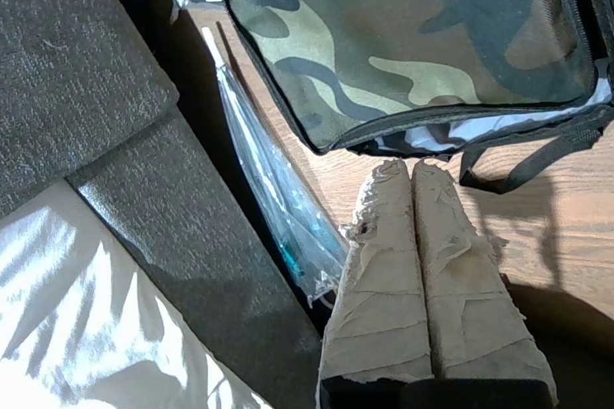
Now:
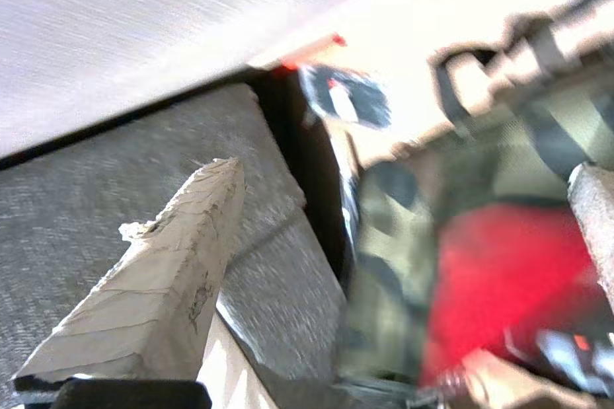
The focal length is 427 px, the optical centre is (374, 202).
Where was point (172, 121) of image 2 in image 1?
out of view
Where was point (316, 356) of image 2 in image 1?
[210, 256]
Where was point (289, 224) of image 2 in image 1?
[165, 121]
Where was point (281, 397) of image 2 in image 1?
[178, 298]
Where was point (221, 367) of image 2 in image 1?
[107, 269]
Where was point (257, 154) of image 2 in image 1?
[119, 40]
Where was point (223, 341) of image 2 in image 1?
[105, 241]
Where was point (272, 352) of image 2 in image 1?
[163, 252]
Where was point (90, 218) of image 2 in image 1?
out of view
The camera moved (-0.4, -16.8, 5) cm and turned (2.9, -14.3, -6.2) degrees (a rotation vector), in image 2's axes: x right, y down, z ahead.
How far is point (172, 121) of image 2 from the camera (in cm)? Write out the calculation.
Match in image 1: out of view, so can't triangulate
Depth by eye: about 61.4 cm
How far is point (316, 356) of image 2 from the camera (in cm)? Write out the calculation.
Match in image 1: (210, 256)
Lens distortion: small
With the camera's turn undone = (210, 256) rotated by (-2.9, 14.3, 6.2) degrees = (317, 263)
Disparity in y = 263 - 356 = -93 px
Pixels from centre = 263 - 202 = 61 px
Depth = (focal length * move down - pixels from centre * move ahead) / disparity = (427 * (-16.8) - 61 * 5) / (-93) = (-7173.6 - 305) / (-93) = -7478.6 / (-93) = 80.4 cm
